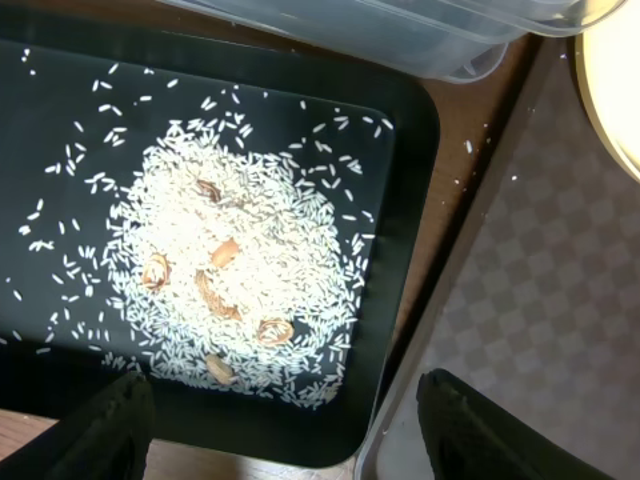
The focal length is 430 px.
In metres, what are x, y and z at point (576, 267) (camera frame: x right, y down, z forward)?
(0.135, 0.015, 0.241)

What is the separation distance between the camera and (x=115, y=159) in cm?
21.7

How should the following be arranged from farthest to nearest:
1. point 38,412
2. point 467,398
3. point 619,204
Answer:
point 619,204
point 38,412
point 467,398

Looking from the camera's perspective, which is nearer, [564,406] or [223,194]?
[223,194]

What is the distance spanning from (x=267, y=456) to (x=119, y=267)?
0.407ft

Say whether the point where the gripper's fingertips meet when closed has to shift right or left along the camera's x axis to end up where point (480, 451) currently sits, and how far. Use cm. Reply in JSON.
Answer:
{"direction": "right", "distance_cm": 3.5}

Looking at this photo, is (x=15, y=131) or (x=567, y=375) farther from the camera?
(x=567, y=375)

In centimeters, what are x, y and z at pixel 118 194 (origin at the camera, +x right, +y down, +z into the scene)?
(-10.7, -2.4, 22.0)

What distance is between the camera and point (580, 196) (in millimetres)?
235

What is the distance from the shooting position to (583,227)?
23.8cm

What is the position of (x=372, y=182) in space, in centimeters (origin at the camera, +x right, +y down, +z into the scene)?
(2.7, -3.0, 22.7)

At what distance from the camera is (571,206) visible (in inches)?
9.28

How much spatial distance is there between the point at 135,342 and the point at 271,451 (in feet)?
0.312

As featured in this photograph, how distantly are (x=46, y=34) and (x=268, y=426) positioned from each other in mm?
230

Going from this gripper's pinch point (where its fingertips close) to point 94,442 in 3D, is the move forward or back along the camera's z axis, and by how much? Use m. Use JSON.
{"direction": "back", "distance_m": 0.026}

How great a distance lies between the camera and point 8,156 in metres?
0.214

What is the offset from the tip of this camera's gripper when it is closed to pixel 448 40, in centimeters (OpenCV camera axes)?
(5.6, -10.6, 6.6)

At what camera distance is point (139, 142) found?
8.51 inches

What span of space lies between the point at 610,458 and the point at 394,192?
0.652 ft

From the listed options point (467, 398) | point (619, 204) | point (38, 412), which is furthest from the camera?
point (619, 204)

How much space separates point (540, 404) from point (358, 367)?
4.20 inches

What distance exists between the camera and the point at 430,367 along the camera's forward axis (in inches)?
9.68

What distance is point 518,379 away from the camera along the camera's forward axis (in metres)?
0.250

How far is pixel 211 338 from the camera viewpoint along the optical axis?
0.235 metres

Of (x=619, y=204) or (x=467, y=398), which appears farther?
(x=619, y=204)

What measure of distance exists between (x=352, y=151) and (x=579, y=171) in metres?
0.117

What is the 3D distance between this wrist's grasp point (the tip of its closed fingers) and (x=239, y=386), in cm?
15.9
